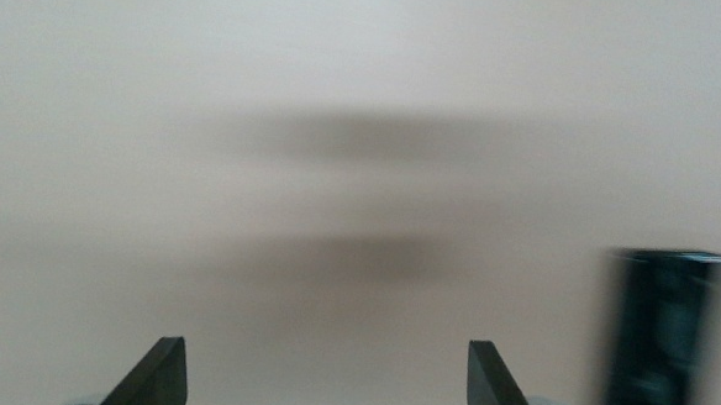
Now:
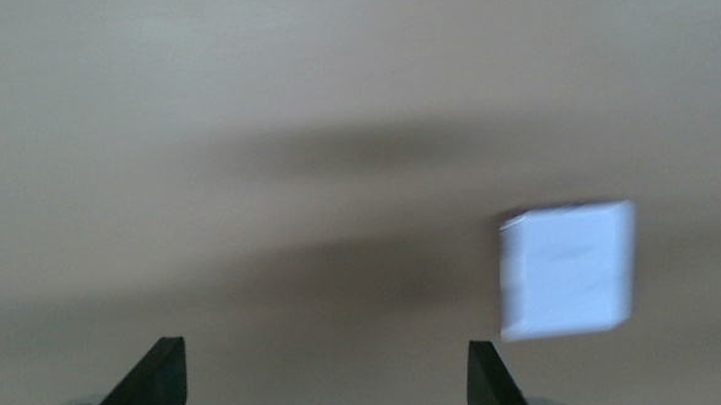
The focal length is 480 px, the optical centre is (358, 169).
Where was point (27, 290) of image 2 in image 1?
[213, 256]
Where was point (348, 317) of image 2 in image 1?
[490, 331]
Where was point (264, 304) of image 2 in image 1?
[418, 305]
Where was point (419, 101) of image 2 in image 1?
[604, 146]
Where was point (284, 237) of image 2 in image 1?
[451, 248]
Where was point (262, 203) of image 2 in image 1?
[439, 214]
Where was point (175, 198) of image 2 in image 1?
[363, 197]
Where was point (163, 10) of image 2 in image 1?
[392, 26]
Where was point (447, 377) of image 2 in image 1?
[566, 401]
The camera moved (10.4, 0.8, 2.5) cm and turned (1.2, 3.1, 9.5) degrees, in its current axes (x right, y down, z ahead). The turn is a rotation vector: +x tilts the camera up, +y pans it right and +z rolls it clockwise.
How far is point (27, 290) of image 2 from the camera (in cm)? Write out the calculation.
Same point in image 1: (213, 256)
Lens distortion: small
With the camera's turn undone = (213, 256) rotated by (-1.2, -3.1, -9.5) degrees = (201, 293)
Shift in x = 201 - 27 = 174 px
Pixels from centre = 201 - 358 = -157 px
Depth = (focal length * move right - pixels from centre * move ahead) / shift = (480 * 10.4 - (-157) * 2.5) / 174 = (4992 - (-392.5)) / 174 = 5384.5 / 174 = 30.9 cm
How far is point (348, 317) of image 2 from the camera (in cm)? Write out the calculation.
Same point in image 1: (490, 331)
Lens distortion: small
With the camera's turn undone = (490, 331) rotated by (-1.2, -3.1, -9.5) degrees = (489, 318)
Shift in x = 489 - 348 = 141 px
Pixels from centre = 489 - 358 = 131 px
Depth = (focal length * move right - pixels from centre * move ahead) / shift = (480 * 10.4 - 131 * 2.5) / 141 = (4992 - 327.5) / 141 = 4664.5 / 141 = 33.1 cm
